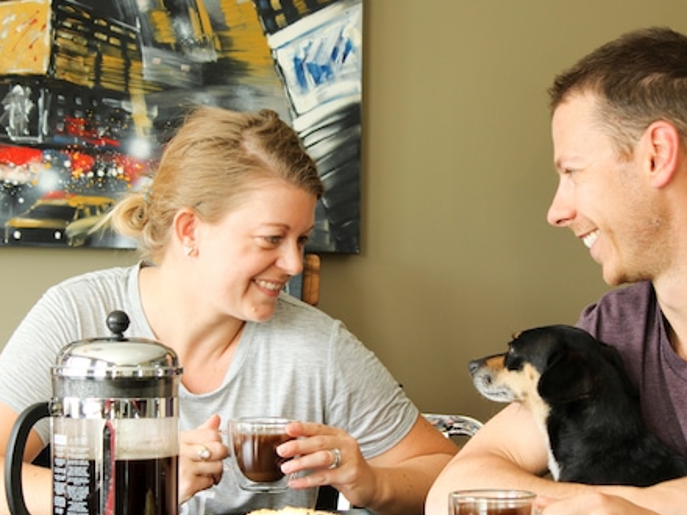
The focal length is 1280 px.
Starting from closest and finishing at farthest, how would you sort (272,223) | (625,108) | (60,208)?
(625,108)
(272,223)
(60,208)

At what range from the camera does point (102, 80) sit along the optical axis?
10.9 ft

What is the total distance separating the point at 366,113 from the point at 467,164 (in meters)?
0.35

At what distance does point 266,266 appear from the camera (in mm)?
2148

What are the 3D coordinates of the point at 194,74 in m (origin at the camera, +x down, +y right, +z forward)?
(-0.48, -0.39, 3.40)

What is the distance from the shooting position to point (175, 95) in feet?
11.1

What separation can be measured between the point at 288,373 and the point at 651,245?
716mm

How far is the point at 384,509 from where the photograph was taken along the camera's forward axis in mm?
1864

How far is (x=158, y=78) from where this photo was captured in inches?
133

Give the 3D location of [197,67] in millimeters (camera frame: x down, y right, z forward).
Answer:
(-502, -386, 3400)

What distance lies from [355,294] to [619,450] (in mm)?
1882

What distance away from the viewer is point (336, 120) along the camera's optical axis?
3548 mm

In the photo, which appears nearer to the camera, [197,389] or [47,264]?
[197,389]

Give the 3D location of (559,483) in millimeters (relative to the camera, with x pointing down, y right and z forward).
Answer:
(296, 284, 1673)

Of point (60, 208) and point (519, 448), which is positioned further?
point (60, 208)

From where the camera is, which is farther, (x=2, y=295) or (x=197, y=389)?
(x=2, y=295)

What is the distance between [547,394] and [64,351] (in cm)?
87

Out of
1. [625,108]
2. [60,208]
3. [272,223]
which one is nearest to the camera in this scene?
[625,108]

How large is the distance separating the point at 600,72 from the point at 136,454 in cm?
91

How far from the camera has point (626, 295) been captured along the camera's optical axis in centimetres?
191

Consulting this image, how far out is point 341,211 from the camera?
3543 millimetres

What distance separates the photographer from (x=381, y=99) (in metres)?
3.63

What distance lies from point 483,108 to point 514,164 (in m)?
0.19
